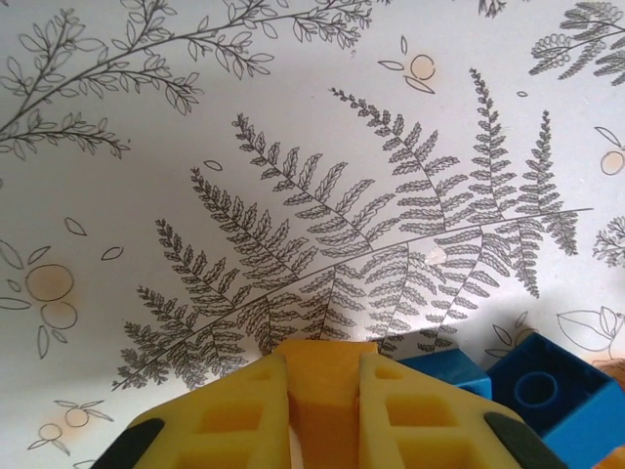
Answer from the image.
- How do the point at (340, 256) and the point at (183, 426) compare, which is closer to the camera? Reply in plain English.
- the point at (183, 426)
- What depth does the camera see the yellow-orange lego @ (326, 386) at? Reply in plain English.
- The depth is 8.8 centimetres.
- How far is the point at (131, 259) away from the yellow-orange lego @ (326, 386)? Reply in plain English.
- Roughly 6.7 centimetres in a straight line.
- what's the real distance the point at (481, 220) to the point at (340, 256)
Reply in plain English.
- They're about 4.8 centimetres apart.
